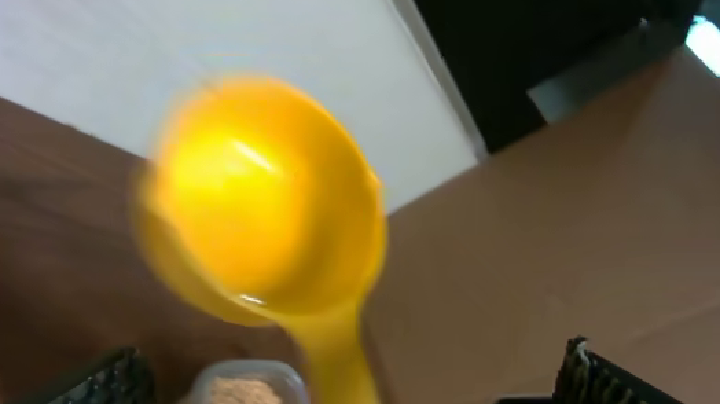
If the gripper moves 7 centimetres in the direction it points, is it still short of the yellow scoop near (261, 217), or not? no
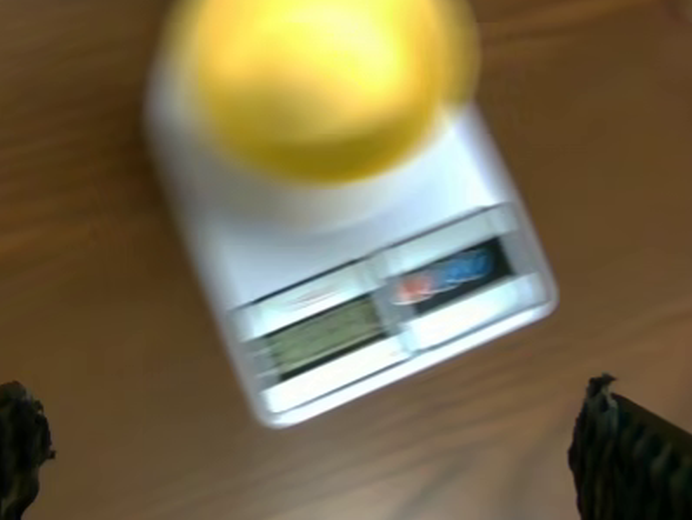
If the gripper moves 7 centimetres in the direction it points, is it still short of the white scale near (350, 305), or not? yes
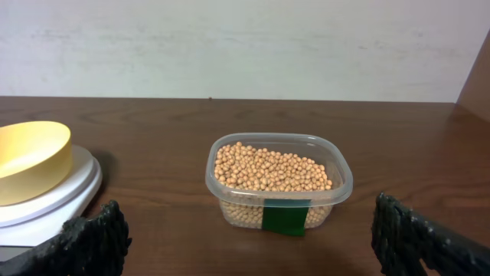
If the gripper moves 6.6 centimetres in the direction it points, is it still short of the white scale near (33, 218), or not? yes
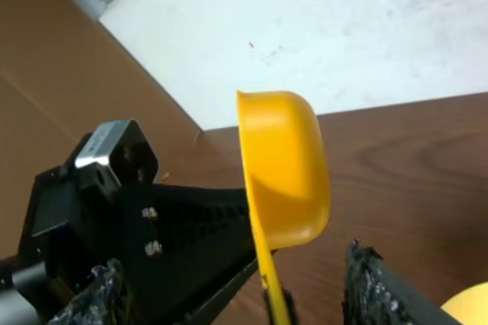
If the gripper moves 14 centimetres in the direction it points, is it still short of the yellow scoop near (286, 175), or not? no
